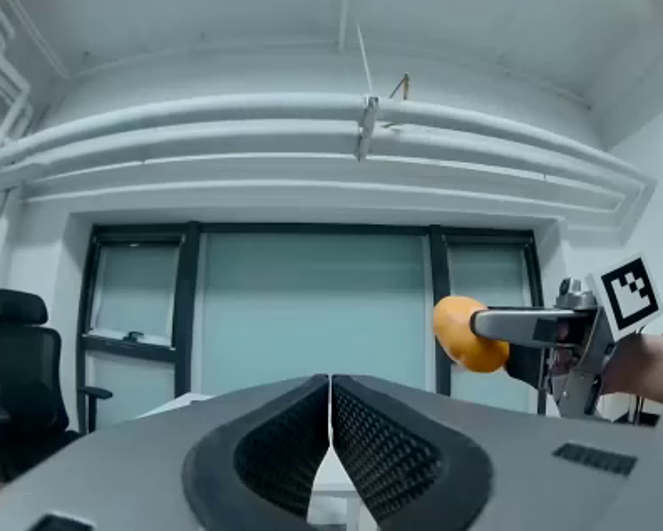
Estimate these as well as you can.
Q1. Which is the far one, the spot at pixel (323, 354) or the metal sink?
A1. not found

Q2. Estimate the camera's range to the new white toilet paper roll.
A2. not in this picture

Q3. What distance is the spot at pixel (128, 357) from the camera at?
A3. around 1.51 m

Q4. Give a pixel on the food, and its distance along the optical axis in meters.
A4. (464, 332), 0.24 m

